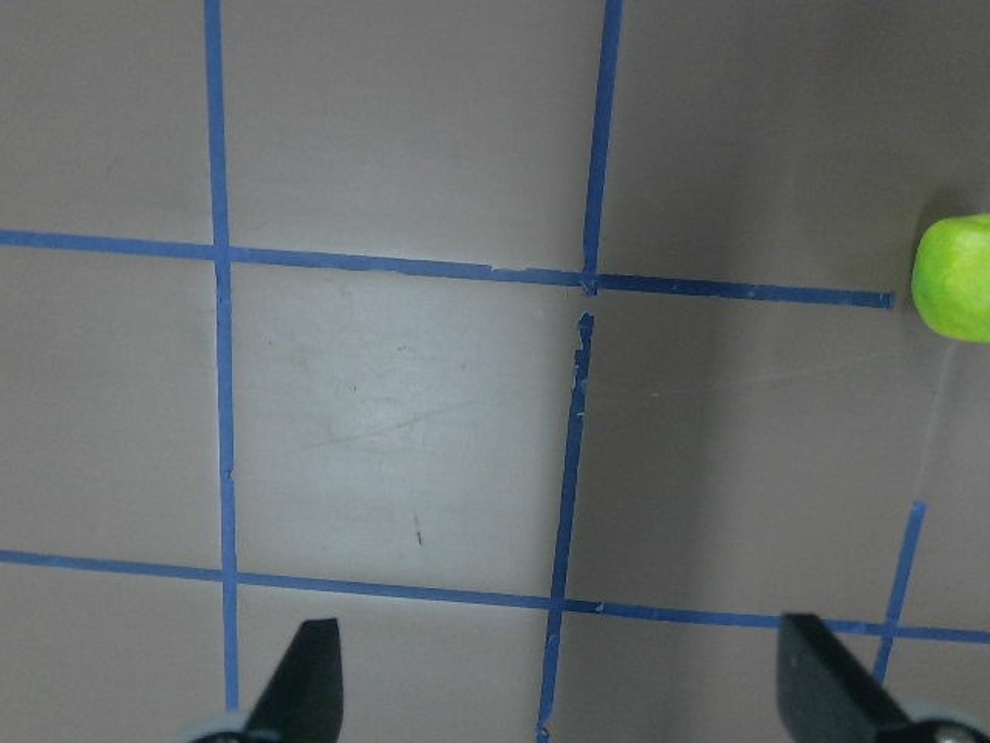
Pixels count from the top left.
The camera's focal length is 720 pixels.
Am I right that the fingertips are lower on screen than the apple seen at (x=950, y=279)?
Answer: Yes.
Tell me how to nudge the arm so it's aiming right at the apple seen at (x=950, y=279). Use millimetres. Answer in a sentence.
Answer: For the TCP to aim directly at the apple seen at (x=950, y=279), the required in-plane correction is 238mm to the right and 83mm up.
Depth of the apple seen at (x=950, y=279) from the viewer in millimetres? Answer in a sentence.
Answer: The distance from the camera to the apple seen at (x=950, y=279) is 400mm.
